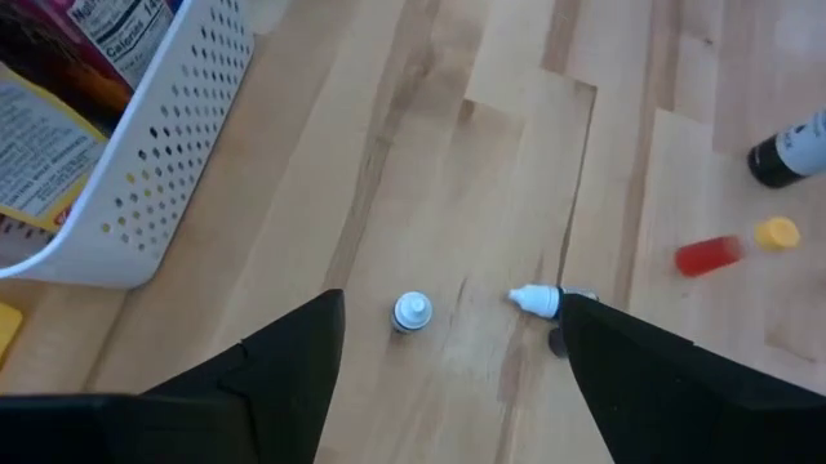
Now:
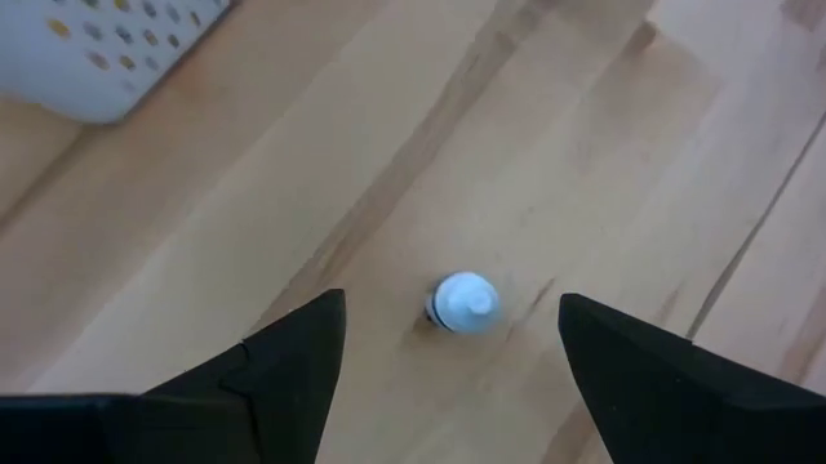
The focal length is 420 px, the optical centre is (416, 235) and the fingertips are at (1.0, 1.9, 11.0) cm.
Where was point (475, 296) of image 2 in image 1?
[415, 303]
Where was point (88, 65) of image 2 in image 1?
[127, 248]
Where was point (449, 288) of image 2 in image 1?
[400, 305]
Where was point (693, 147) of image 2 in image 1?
[520, 168]
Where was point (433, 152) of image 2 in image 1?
[363, 225]
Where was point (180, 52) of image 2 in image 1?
[177, 220]
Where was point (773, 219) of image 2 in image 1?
[581, 195]
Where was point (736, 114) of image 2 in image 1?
[537, 138]
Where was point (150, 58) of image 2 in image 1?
[164, 232]
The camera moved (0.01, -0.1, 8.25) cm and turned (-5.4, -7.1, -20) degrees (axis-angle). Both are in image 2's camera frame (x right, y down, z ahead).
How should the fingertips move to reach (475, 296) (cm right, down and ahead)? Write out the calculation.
Match in image 1: (415, 303)
Lens distortion: small
Without the rotation = (415, 303) rotated by (5.4, 7.1, 20) degrees = (450, 268)
Parallax in y = 268 - 296 = -28 px
Pixels from centre = 268 - 235 = 33 px
Depth = (focal length · move down - pixels from centre · move ahead) / parallax = (420 · (-0.1) - 33 · 8.25) / (-28) = (-42 - 272.25) / (-28) = -314.25 / (-28) = 11.2 cm
Right of the camera = (x - centre x) · depth / focal length = (475 - 416) · 11.2 / 420 = 1.6 cm
Down from the camera = (y - centre y) · depth / focal length = (296 - 235) · 11.2 / 420 = 1.6 cm
Offset = (right, down, depth) - fingertips = (1.6, 1.6, 11.2) - (1.0, 1.9, 11.0) = (0.6, -0.3, 0.2) cm
Between the fingers? yes
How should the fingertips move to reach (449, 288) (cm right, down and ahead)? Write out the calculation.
Match in image 1: (400, 305)
Lens distortion: small, but there's too little parallax to triangulate reliably
Estimated depth ≈ 11.9 cm
Right of the camera = (x - centre x) · depth / focal length = (449 - 416) · 11.9 / 420 = 0.9 cm
Down from the camera = (y - centre y) · depth / focal length = (288 - 235) · 11.9 / 420 = 1.5 cm
Offset = (right, down, depth) - fingertips = (0.9, 1.5, 11.9) - (1.0, 1.9, 11.0) = (-0.1, -0.4, 0.9) cm
Between the fingers? maybe
